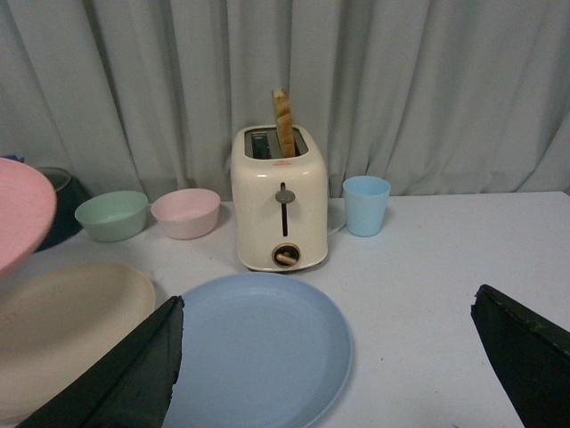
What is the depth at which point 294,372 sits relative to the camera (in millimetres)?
367

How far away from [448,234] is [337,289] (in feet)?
0.79

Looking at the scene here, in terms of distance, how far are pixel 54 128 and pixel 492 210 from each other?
2.624 feet

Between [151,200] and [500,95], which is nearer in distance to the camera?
[500,95]

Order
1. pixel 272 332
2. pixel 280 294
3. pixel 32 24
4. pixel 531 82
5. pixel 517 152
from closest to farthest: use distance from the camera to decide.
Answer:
pixel 272 332, pixel 280 294, pixel 32 24, pixel 531 82, pixel 517 152

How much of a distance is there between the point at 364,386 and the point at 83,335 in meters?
0.33

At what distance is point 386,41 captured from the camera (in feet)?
1.75

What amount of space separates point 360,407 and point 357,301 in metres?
0.15

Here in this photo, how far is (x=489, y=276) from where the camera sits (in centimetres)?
50.0

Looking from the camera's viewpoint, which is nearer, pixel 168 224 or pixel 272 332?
pixel 272 332

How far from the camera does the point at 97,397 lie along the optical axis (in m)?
0.06

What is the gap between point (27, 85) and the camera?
566mm

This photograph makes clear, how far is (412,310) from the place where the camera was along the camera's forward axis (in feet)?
1.47

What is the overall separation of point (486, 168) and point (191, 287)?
0.58m

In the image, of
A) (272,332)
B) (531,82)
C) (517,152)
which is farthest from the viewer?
(517,152)

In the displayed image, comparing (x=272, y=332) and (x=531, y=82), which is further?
(x=531, y=82)

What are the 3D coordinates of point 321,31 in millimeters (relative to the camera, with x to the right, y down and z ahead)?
(54, -276, 522)

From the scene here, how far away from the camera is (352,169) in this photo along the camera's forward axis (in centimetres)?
66.5

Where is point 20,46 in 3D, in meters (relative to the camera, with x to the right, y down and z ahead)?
(-0.404, -0.261, 0.535)

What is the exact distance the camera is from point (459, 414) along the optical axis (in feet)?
1.08

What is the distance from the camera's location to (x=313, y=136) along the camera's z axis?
614 millimetres

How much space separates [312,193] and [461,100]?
0.35 meters

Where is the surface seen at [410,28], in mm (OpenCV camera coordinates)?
(186, -284, 526)
